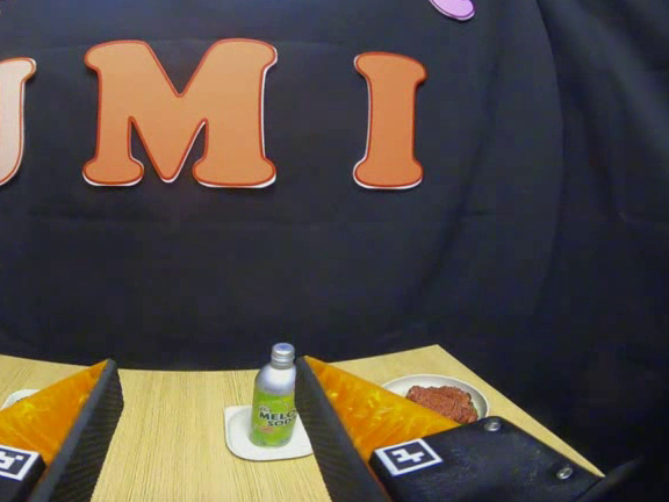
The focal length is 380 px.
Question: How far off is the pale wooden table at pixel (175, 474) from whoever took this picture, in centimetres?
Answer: 39.2 centimetres.

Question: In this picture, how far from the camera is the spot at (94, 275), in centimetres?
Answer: 62.6 centimetres.

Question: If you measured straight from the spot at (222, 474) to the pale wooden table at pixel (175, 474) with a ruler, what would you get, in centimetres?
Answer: 6.1 centimetres.

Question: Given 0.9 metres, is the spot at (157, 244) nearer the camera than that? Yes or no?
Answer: Yes.

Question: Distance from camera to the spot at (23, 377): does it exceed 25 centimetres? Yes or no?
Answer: Yes.

